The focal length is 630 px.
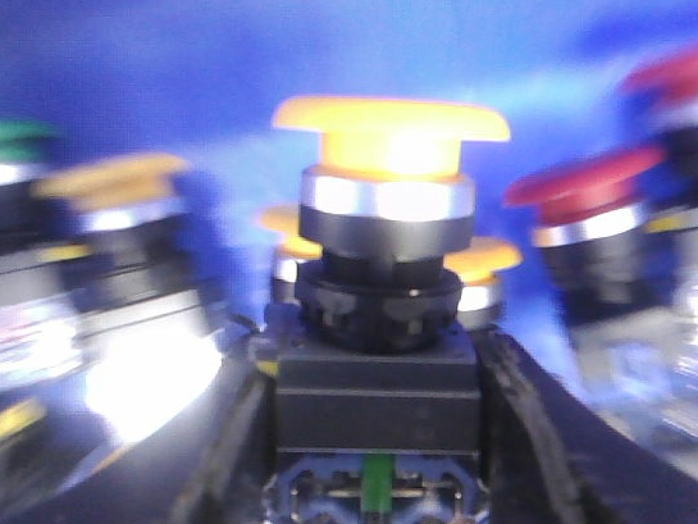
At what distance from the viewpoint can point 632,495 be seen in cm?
6.5

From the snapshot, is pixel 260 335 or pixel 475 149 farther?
pixel 475 149

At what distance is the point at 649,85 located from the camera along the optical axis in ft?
0.590

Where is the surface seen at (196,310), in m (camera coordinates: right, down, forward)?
(-0.048, 0.015, 0.201)

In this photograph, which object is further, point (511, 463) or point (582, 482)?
point (511, 463)

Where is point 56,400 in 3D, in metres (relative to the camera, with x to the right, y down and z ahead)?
(-0.096, 0.045, 0.215)

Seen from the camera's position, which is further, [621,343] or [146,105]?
[146,105]

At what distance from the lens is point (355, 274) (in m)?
0.107

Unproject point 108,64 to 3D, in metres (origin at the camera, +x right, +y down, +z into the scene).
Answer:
(-0.083, -0.068, 0.221)

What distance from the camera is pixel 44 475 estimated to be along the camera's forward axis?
212 mm

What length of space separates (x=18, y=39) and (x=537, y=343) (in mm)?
203

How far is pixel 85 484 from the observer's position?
0.231 ft

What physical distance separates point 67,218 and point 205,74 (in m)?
0.067

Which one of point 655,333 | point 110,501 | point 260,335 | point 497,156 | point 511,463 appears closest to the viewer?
point 110,501

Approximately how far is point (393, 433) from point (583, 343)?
10.1 centimetres

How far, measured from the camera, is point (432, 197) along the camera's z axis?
100 millimetres

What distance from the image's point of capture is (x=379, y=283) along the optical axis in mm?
105

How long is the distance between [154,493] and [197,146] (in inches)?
6.85

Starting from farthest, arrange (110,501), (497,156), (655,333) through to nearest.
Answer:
(497,156)
(655,333)
(110,501)

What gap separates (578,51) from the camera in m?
0.204

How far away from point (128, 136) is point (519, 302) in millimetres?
148

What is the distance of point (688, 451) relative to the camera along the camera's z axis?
0.184 m
